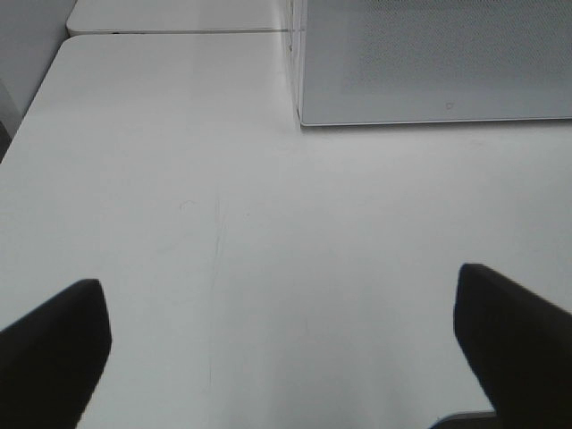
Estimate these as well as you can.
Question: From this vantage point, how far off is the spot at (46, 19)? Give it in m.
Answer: 0.641 m

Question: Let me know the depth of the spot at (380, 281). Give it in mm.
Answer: 407 mm

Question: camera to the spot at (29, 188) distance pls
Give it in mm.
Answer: 483 mm

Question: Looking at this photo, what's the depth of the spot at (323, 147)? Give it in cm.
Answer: 52.1 cm

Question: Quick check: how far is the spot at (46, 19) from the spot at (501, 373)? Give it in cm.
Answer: 72.9 cm

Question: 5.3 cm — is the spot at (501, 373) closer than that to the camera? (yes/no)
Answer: no

